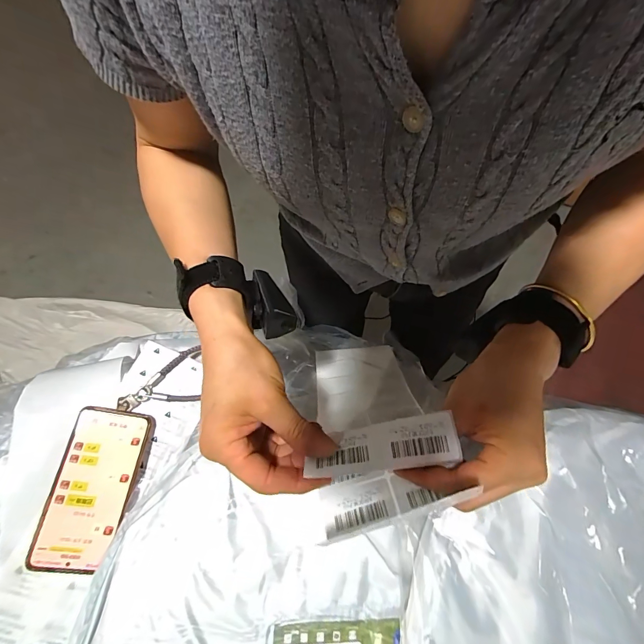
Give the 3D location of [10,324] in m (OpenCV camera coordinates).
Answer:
(-1.133, 0.009, 1.274)

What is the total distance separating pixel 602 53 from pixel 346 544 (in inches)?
16.47

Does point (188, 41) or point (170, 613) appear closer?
point (188, 41)

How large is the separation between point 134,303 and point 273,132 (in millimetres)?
1262

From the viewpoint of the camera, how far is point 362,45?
0.498 feet

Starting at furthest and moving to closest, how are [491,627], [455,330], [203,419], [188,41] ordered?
[455,330], [491,627], [203,419], [188,41]

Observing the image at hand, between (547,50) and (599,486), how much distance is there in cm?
39.7

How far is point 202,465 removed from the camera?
1.262 ft

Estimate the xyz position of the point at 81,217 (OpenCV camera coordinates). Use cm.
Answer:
(-113.9, -49.5, 166.3)

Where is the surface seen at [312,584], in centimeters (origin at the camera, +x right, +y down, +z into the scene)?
(-0.9, 26.4, 35.3)

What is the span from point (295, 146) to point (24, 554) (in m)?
0.47

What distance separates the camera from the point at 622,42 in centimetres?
13.1

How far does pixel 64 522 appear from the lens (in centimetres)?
36.8

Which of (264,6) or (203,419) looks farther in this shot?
(203,419)

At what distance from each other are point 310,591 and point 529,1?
454 mm

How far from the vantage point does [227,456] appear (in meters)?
0.22

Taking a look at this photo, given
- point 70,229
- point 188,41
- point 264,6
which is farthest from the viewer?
point 70,229

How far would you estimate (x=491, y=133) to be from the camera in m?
0.17

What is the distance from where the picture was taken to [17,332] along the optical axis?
1272 millimetres

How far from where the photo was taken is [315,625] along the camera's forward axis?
33.9 centimetres

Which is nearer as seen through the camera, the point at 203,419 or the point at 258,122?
the point at 258,122

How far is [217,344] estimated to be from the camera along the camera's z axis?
0.790 ft

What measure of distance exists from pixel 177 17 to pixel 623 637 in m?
0.56
